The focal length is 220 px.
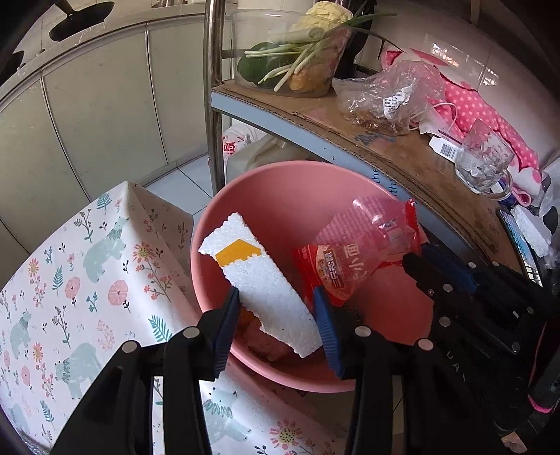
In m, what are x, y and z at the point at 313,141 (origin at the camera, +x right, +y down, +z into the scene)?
(0.047, -0.131, 0.269)

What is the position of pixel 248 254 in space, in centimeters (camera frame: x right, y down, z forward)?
(-1.8, 0.9, 12.5)

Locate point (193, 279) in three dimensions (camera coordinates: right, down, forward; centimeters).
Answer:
(-5.8, 2.8, 13.9)

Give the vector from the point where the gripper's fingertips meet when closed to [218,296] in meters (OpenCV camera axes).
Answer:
(-0.044, 0.009, 0.023)

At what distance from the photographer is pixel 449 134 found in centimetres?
25.5

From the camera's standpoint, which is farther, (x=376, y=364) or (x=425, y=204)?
(x=425, y=204)

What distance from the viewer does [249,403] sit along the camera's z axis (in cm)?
9.9

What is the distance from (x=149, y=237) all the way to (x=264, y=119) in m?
0.246

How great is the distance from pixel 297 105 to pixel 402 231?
244mm

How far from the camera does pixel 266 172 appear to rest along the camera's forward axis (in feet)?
0.710

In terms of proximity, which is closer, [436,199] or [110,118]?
[436,199]

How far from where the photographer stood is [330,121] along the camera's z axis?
25.6 centimetres

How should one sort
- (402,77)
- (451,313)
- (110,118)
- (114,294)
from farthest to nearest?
(110,118)
(402,77)
(114,294)
(451,313)

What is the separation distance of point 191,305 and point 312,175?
18.3 cm

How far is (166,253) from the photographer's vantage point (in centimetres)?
17.5

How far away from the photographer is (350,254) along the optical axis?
6.15 inches

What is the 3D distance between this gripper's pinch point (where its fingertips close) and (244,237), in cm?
4.1

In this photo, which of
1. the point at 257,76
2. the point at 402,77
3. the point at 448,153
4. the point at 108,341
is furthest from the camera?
the point at 257,76

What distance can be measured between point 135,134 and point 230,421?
2.994 ft

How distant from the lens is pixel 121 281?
0.138m

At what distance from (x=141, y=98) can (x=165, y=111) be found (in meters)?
0.127

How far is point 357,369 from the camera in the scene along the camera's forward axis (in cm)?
6.3

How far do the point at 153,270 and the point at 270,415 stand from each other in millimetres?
129

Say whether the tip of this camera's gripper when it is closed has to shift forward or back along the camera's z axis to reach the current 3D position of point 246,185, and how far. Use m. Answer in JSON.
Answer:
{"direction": "forward", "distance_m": 0.077}

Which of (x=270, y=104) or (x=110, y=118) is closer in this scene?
(x=270, y=104)

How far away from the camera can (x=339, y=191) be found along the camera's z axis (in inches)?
9.74

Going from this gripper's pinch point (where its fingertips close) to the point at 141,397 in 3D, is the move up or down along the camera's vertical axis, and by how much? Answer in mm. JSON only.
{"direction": "down", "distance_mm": 17}
